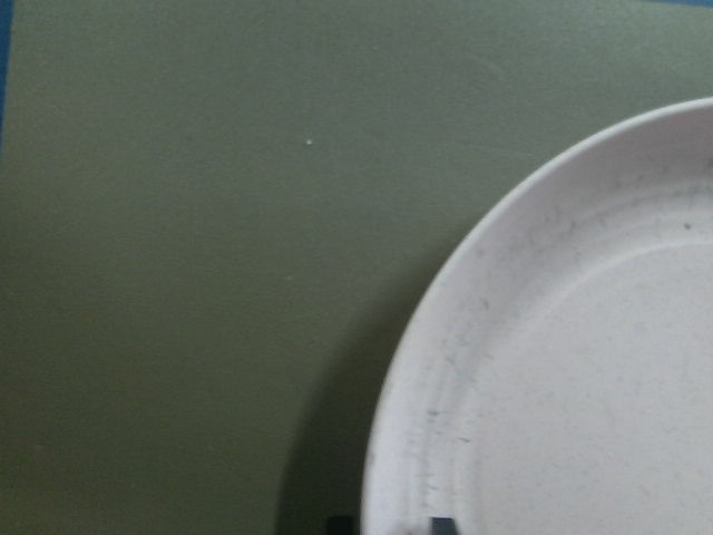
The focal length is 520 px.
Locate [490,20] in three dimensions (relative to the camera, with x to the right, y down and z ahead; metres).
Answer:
(0.044, -0.083, 0.172)

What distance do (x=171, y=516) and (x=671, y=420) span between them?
0.520ft

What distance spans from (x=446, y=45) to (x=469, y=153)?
0.037 m

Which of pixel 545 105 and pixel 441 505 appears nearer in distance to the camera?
pixel 441 505

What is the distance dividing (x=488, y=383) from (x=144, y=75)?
14.4 cm

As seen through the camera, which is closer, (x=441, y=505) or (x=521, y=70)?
(x=441, y=505)

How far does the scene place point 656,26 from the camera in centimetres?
17.6

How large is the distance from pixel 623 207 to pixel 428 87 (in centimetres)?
7.2

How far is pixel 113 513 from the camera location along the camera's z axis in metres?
0.158

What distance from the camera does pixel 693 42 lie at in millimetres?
177

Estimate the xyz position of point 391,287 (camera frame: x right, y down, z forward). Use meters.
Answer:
(0.011, 0.005, 0.167)

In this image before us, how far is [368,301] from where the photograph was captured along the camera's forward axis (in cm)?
16.6

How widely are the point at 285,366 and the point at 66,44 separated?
0.123 meters

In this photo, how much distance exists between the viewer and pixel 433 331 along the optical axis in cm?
14.6

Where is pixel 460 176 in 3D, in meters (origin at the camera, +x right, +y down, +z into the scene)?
(0.034, -0.031, 0.170)

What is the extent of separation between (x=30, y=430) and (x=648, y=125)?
20.4cm

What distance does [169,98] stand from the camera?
164 millimetres

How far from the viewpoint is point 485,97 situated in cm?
17.1

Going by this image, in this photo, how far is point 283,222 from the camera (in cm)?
16.5

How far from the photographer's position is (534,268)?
0.156 meters
